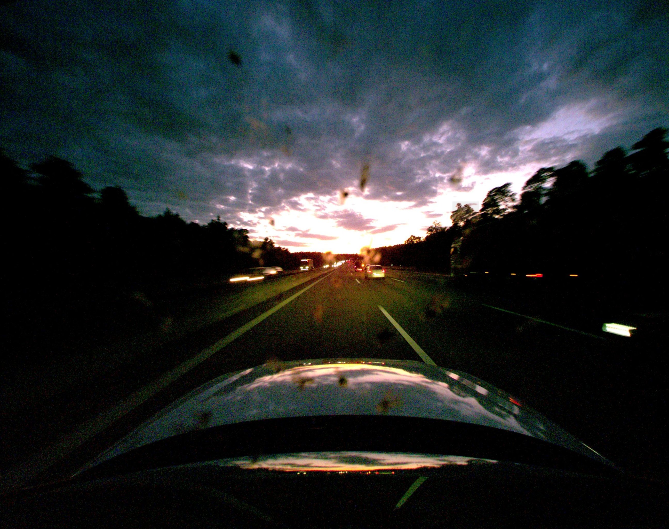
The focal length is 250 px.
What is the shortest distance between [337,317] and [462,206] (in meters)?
81.6

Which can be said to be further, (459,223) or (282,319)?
(459,223)

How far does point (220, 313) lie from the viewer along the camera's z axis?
7145 millimetres

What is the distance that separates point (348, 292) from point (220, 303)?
727cm

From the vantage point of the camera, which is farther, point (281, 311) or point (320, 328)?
point (281, 311)

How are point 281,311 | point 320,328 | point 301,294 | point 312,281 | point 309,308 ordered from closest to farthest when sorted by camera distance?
point 320,328 < point 281,311 < point 309,308 < point 301,294 < point 312,281

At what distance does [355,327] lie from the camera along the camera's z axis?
6.04 metres

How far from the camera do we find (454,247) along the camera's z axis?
818 inches

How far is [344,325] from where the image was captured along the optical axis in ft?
20.6

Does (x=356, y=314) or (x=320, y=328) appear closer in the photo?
(x=320, y=328)

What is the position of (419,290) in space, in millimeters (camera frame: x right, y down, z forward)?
(4499, 1515, 14063)

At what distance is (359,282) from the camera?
20888mm

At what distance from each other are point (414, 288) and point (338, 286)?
5.05 m

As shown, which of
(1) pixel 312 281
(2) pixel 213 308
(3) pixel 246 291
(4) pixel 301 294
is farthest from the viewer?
(1) pixel 312 281

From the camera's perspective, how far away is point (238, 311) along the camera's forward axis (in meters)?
8.14

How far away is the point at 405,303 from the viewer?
954 centimetres

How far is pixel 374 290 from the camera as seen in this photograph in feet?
48.0

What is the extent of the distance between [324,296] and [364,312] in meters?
4.43

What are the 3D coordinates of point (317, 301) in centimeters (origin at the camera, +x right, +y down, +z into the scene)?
(-88, 157, 1027)

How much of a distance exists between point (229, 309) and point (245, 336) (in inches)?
107

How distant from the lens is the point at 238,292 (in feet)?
28.4

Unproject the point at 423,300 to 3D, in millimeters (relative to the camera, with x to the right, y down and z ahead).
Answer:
(3441, 1515, 10247)

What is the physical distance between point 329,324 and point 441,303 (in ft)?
16.6
